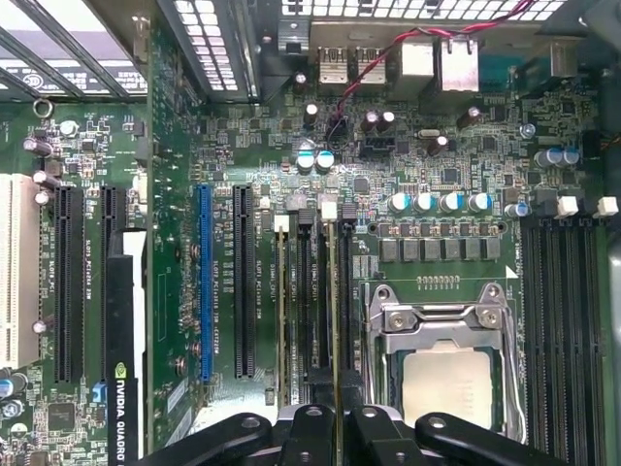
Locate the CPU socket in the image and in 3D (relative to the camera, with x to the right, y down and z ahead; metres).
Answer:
(441, 375), at (0.064, 0.065, 0.183)

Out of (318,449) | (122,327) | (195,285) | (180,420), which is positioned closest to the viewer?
(318,449)

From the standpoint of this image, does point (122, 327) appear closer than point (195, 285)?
Yes

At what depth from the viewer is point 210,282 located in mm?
183

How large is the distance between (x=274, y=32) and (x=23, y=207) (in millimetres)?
135

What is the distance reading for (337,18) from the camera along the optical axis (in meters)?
0.157

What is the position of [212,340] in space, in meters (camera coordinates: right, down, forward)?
(-0.046, 0.049, 0.184)

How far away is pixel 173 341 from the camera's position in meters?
0.134

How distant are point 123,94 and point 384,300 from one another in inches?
6.25

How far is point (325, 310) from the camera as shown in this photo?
0.596ft

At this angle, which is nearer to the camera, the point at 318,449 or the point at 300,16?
the point at 318,449

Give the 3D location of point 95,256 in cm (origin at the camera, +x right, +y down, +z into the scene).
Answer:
(-10.2, 0.9, 18.2)

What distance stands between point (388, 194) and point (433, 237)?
0.031 m

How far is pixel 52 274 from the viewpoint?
0.182 meters

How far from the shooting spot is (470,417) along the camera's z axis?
0.600 ft

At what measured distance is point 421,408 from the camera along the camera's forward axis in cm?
18.2

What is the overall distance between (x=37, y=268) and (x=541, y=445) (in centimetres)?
25.9

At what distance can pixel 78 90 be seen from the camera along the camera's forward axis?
0.176 meters
